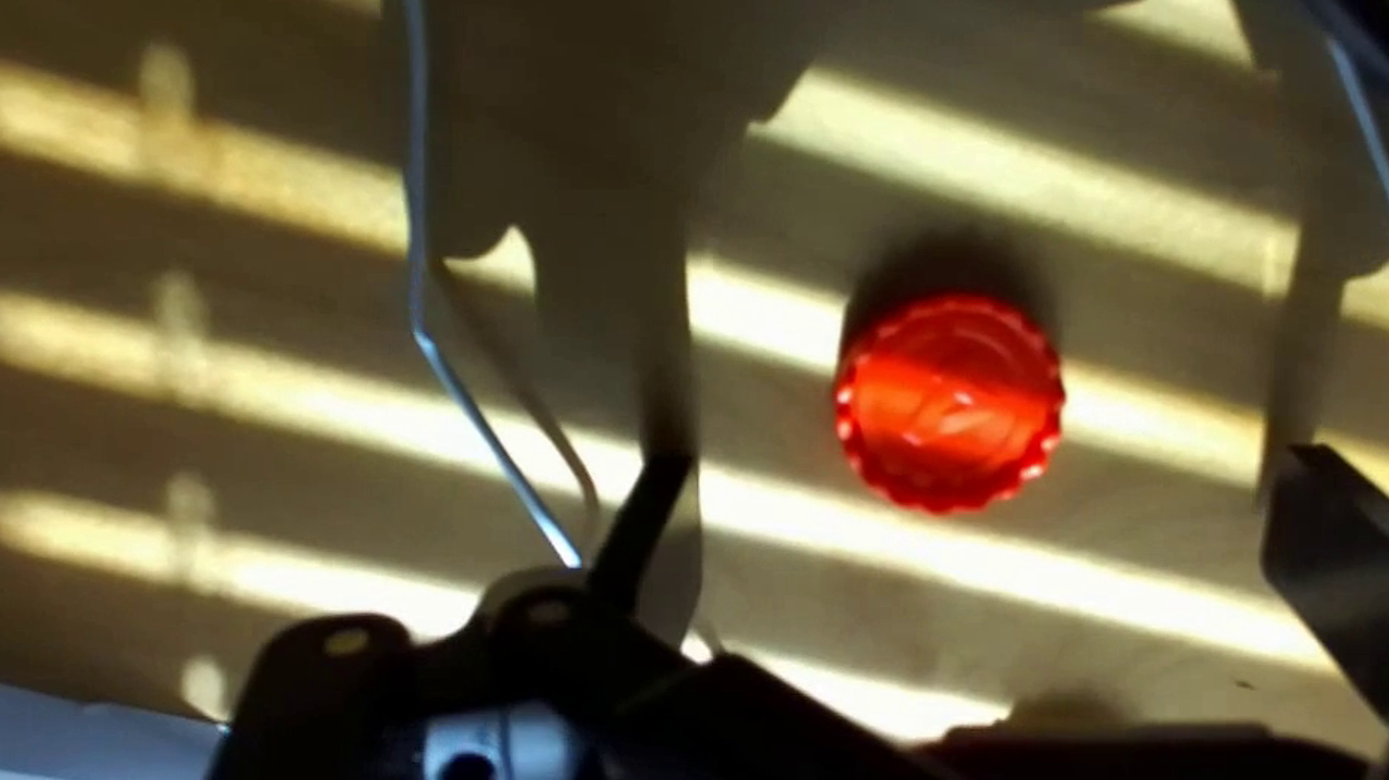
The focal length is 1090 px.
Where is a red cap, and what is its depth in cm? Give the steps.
Pixel: (948, 394)
Edges: (836, 404), (1061, 404)
Span in the image = 1061 - 836 = 225 px
Physical span: about 3.0 cm
Depth = focal length * physical span / span in the image = 1090 * 3.0 / 225 = 14.5 cm
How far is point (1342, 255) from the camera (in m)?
0.15
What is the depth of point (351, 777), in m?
0.09
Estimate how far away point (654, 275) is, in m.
0.14
